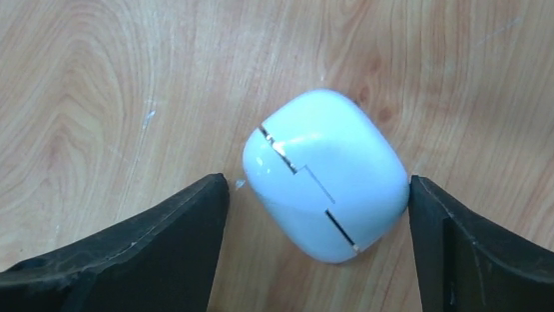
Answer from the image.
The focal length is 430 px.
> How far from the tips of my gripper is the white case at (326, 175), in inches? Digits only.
0.8
